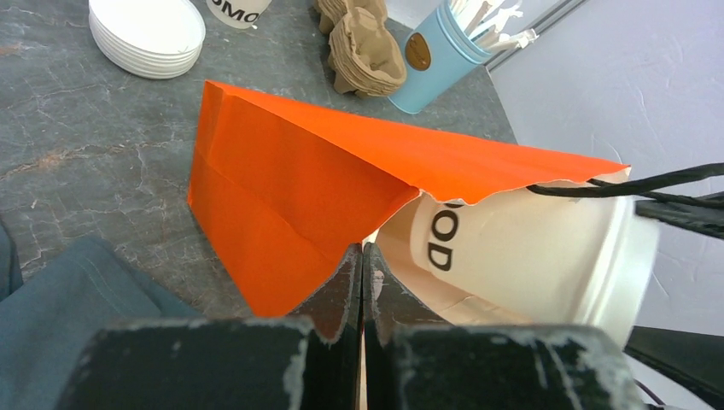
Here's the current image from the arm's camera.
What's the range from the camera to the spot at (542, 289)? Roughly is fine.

Somewhere near 19 centimetres.

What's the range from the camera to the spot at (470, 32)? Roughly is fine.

Somewhere near 50 centimetres.

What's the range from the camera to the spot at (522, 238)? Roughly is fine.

Somewhere near 20 centimetres.

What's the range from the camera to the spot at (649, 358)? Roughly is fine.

Somewhere near 19 centimetres.

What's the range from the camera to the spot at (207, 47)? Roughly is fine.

Somewhere near 42 centimetres.

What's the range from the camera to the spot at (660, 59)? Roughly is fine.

Somewhere near 70 centimetres.

